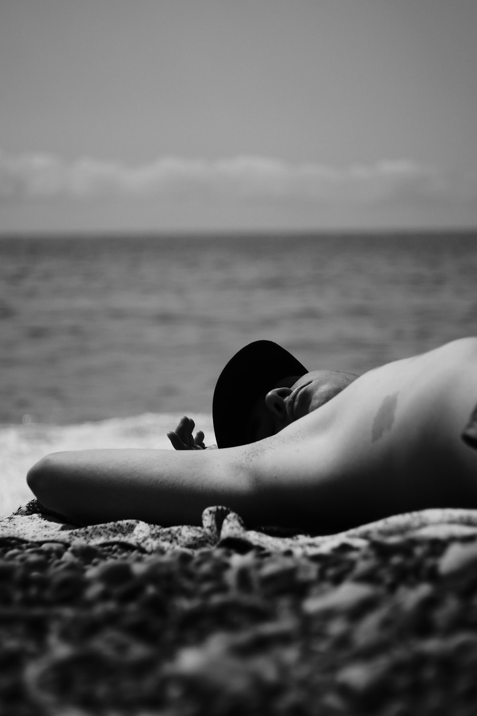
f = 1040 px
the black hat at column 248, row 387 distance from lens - 158.1 cm
